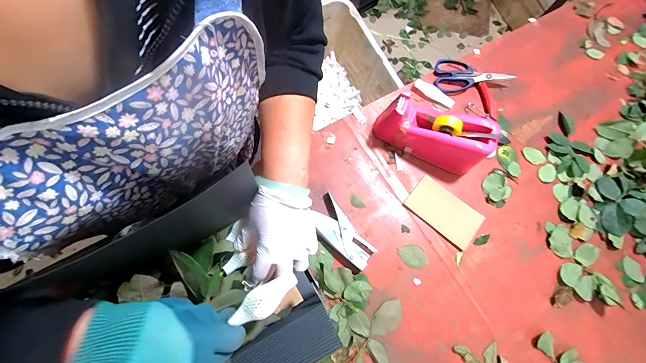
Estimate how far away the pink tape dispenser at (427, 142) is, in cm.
55.6
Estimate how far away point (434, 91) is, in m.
0.620
